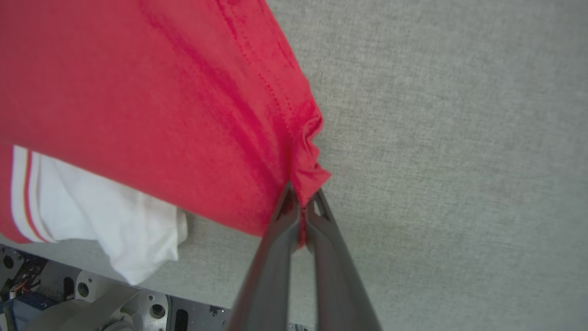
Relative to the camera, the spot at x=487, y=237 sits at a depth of 12.5 cm.
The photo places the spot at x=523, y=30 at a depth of 10.5 cm.
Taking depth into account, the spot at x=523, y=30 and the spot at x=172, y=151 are 18.9 cm apart.
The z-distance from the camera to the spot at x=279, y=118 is 11.7 cm.
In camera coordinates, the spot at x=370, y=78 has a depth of 11.3 cm.
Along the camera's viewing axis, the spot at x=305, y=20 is 11.2 cm out.
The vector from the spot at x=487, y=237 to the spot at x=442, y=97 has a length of 8.5 cm.
